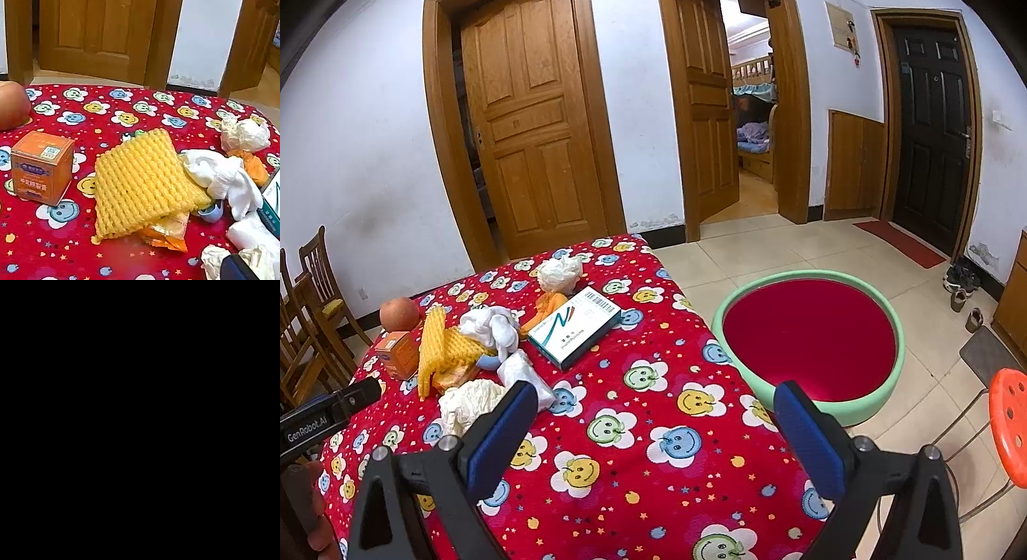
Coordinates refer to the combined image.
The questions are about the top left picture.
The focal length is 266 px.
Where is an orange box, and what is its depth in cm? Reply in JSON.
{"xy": [43, 167], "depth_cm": 21.0}
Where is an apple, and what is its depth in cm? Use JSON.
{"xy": [1, 104], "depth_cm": 29.7}
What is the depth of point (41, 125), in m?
0.33
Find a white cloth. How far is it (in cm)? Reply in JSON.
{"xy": [222, 177], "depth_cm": 21.8}
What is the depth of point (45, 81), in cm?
169.8
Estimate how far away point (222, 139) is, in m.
0.32
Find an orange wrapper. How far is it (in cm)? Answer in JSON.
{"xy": [166, 230], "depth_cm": 20.7}
